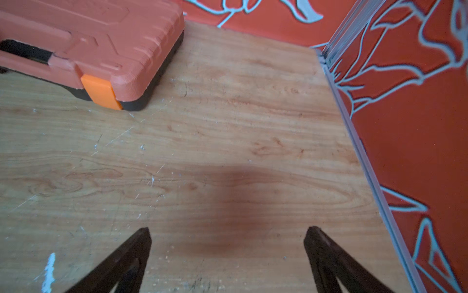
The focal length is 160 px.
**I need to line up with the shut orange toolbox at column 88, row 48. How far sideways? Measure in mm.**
My estimate is 166 mm to the left.

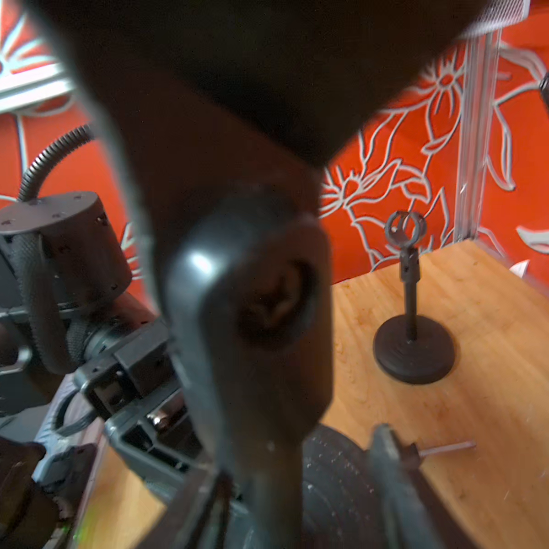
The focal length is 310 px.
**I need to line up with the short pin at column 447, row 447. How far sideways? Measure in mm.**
My estimate is 160 mm to the right.

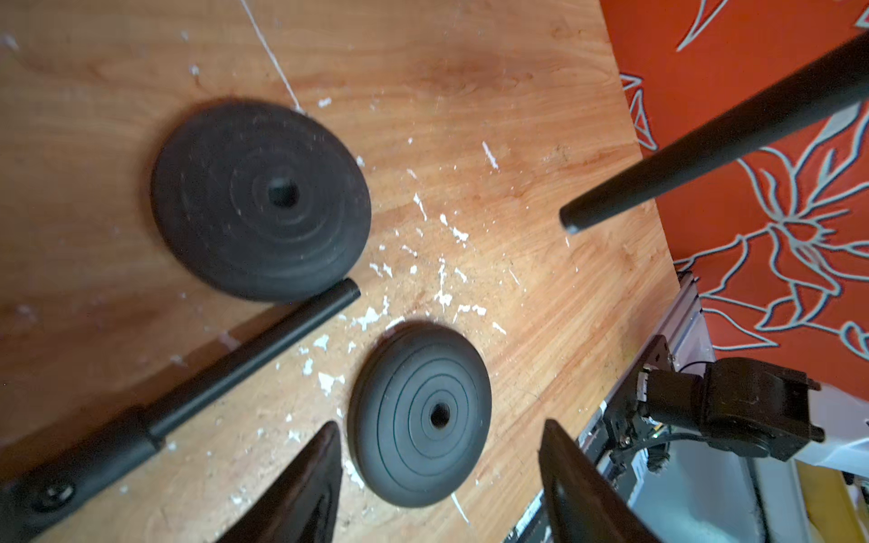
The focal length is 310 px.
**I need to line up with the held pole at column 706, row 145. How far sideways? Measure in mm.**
My estimate is 99 mm to the right.

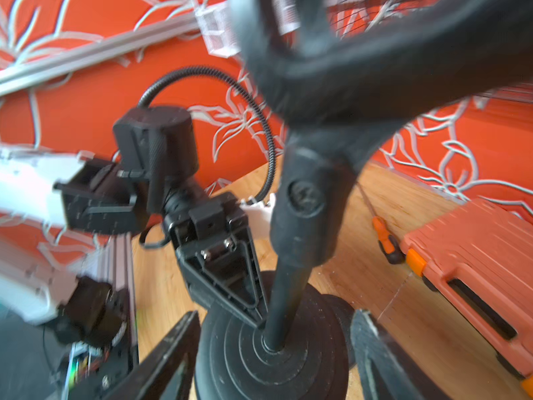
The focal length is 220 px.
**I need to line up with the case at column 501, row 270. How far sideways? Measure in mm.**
My estimate is 337 mm to the right.

